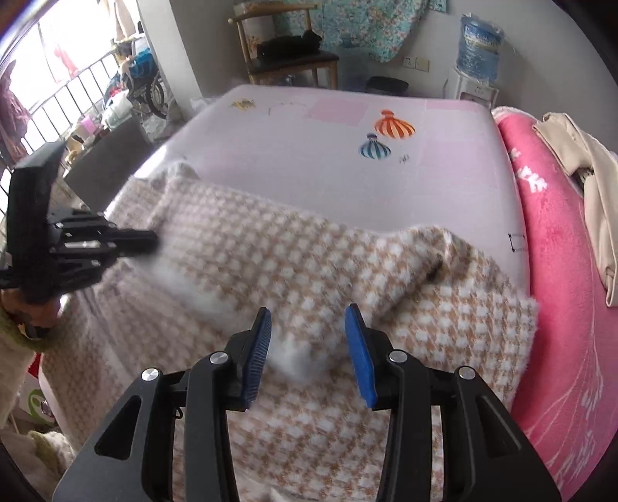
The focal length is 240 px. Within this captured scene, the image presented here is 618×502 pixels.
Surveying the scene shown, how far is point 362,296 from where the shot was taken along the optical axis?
144mm

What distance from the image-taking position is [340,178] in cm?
25.5

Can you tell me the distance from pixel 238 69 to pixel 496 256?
1.773 metres

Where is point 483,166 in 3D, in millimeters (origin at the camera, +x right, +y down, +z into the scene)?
(217, -113, 220)

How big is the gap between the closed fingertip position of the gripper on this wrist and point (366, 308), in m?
0.037

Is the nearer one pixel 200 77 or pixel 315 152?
pixel 315 152

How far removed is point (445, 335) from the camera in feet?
0.401

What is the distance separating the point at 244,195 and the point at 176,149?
271 mm

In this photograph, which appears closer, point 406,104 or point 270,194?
point 270,194

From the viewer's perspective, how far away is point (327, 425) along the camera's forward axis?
0.113m

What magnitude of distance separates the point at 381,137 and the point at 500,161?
171 mm

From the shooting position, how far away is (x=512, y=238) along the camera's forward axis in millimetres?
166

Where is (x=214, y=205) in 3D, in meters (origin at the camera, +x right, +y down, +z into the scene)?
(-0.083, -0.048, 0.198)

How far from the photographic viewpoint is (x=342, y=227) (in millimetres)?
174

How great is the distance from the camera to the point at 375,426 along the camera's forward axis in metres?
0.111

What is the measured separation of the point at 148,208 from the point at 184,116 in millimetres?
1600

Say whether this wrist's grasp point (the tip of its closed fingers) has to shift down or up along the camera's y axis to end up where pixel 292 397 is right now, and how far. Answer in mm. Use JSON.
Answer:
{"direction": "down", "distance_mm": 49}

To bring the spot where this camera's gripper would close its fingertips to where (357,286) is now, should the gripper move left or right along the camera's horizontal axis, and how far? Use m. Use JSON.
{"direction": "right", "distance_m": 0.031}

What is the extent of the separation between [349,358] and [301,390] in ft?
0.117

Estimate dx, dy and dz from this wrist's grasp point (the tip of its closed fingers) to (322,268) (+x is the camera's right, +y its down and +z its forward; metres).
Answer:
(0.009, -0.030, 0.028)

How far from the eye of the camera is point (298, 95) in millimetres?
391

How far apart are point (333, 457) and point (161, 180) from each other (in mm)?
336

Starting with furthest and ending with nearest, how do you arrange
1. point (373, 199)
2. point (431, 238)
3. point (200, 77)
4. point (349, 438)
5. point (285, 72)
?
point (200, 77) > point (285, 72) > point (373, 199) > point (431, 238) > point (349, 438)

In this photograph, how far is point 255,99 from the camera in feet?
1.324

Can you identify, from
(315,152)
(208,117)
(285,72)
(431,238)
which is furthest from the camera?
(285,72)

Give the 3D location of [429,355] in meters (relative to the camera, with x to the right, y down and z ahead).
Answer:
(0.073, 0.058, 0.121)

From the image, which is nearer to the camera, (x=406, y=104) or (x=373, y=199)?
(x=373, y=199)
